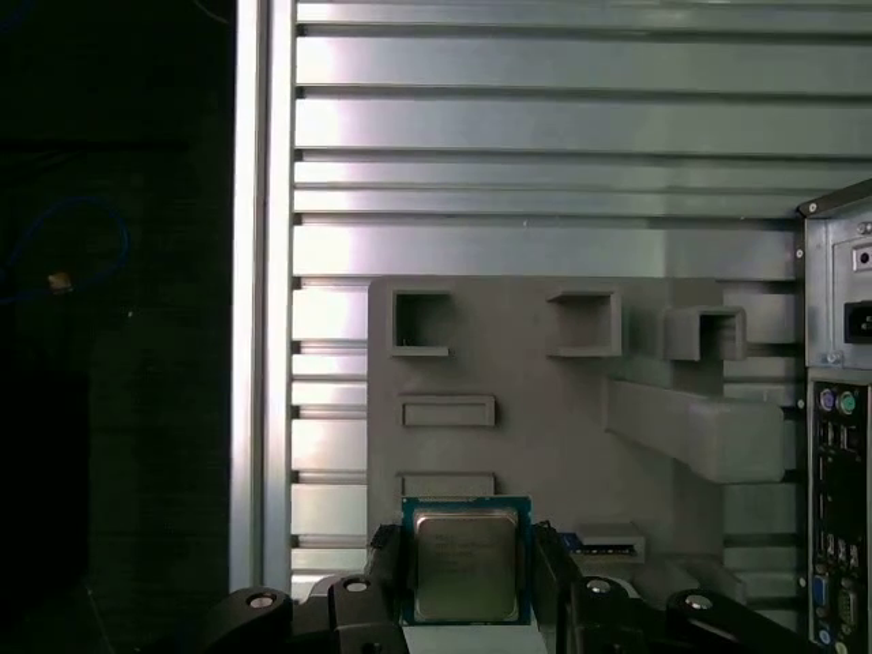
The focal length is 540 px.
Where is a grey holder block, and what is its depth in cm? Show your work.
Pixel: (725, 439)
Opposite edges: (689, 467), (700, 396)
Apparent span = √((700 − 689)² + (467 − 396)²) = 72 px
True span ≈ 2.7 cm
Distance from the camera = focal length × true span / apparent span = 540 × 2.7 / 72 = 20.2 cm
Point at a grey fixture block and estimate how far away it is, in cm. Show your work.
Pixel: (418, 409)
Opposite edges: (401, 410), (495, 410)
Apparent span = 495 − 401 = 94 px
True span ≈ 5.5 cm
Distance from the camera = focal length × true span / apparent span = 540 × 5.5 / 94 = 31.6 cm
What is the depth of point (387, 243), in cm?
33.4
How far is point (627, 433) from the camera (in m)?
0.292
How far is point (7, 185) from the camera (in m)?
1.176
